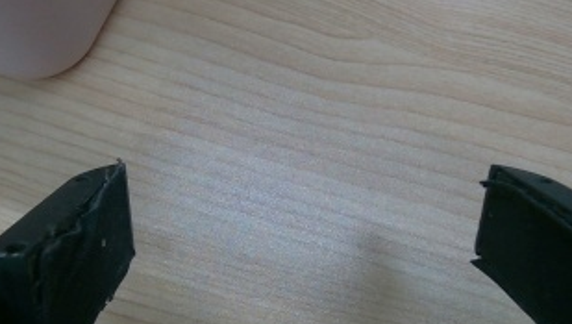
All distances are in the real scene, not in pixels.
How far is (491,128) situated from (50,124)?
15.1cm

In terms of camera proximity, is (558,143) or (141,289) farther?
(558,143)

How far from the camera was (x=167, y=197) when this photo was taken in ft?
0.407

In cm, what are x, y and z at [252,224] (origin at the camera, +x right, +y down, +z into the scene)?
(-1.0, 1.9, 12.5)

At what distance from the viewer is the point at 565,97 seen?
6.12 inches

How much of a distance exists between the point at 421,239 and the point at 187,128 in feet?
0.274

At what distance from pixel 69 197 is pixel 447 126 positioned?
0.122 metres

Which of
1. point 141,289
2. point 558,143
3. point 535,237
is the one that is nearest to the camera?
point 535,237

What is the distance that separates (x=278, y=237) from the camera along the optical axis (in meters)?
0.125

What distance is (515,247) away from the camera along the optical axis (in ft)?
0.271

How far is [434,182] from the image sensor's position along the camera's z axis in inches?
5.41

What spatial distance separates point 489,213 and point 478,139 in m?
0.063

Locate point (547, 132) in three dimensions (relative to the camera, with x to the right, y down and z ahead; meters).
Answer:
(0.095, -0.011, 0.149)

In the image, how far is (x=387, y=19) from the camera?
0.156 m

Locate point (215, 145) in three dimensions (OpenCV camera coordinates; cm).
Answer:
(-2.3, -0.5, 13.1)

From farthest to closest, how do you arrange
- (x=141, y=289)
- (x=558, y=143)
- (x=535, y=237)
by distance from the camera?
(x=558, y=143)
(x=141, y=289)
(x=535, y=237)

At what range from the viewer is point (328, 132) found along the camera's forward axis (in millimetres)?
138

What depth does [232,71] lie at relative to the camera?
0.140 meters

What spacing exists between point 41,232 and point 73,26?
0.272 ft

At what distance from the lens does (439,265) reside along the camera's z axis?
129 millimetres

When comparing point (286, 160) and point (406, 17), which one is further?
point (406, 17)

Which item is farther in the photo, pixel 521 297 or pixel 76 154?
pixel 76 154

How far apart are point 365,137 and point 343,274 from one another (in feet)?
0.152
